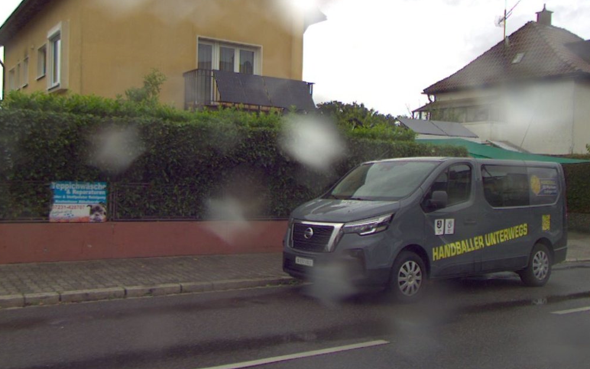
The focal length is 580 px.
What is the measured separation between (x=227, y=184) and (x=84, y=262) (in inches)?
128

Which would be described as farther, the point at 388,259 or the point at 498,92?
the point at 498,92

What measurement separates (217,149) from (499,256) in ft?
16.2

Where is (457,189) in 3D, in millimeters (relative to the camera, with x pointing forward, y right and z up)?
(8821, 2327, -73)

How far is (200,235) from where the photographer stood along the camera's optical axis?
10.6 m

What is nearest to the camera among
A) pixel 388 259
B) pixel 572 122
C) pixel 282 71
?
pixel 388 259

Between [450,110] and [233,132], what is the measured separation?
19.5m

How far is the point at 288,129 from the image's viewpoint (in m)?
11.5

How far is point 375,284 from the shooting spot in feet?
25.5

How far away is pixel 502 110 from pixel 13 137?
27.9 m

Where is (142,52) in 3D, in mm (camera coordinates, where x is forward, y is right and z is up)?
(16726, -4521, 3719)

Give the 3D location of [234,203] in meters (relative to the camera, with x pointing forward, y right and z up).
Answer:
(11.22, -1.19, -0.35)

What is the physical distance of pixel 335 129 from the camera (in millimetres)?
13814

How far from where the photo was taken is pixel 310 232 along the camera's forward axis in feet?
26.3

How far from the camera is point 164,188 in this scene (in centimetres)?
1039

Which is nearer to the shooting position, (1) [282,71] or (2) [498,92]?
(1) [282,71]

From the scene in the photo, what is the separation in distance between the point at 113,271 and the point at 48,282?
1132 mm

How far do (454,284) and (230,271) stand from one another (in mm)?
3445

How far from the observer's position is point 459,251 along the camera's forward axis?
8.64m

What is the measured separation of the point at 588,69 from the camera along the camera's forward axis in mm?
28993

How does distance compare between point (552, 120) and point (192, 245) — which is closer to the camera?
point (192, 245)

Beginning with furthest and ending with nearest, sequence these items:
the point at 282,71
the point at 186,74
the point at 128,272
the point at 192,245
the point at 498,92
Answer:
the point at 498,92
the point at 282,71
the point at 186,74
the point at 192,245
the point at 128,272

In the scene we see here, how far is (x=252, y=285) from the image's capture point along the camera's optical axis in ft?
27.6
